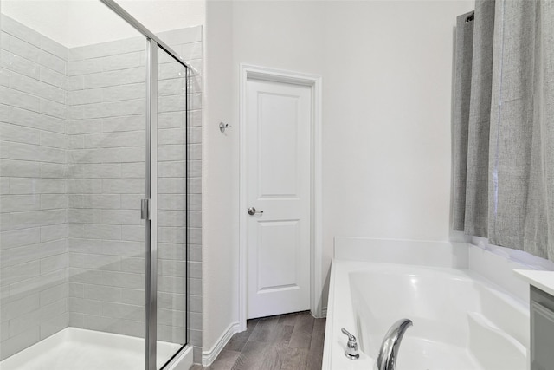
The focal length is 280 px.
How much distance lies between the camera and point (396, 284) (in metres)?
1.94

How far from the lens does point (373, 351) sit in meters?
1.63

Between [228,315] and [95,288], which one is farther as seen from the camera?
[228,315]

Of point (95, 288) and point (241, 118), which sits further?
point (241, 118)

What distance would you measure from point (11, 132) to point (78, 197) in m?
0.45

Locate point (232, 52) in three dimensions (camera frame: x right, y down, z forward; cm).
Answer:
(-34, -101, 210)

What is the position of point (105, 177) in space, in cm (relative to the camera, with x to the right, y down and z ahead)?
(-98, -4, 158)

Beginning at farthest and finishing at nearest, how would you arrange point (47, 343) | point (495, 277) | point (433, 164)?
point (433, 164) → point (495, 277) → point (47, 343)

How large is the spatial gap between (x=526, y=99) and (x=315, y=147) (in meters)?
1.32

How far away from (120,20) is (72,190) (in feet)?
3.16

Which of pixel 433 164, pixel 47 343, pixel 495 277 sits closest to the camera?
pixel 47 343

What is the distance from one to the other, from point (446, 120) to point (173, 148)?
6.50ft

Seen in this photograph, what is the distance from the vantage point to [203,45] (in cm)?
168

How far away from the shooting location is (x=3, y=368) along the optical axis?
1.33m

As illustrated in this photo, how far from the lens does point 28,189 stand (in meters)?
1.37

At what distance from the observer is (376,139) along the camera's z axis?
2.23 m

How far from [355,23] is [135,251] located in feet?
7.64

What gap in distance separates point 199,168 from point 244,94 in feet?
2.51

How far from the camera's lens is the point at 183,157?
1.70 meters

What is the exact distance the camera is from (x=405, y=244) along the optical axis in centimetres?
216

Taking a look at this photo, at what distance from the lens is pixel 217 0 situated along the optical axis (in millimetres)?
1839

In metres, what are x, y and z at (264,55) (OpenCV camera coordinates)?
(-0.10, -1.03, 2.19)

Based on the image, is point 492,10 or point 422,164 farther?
point 422,164
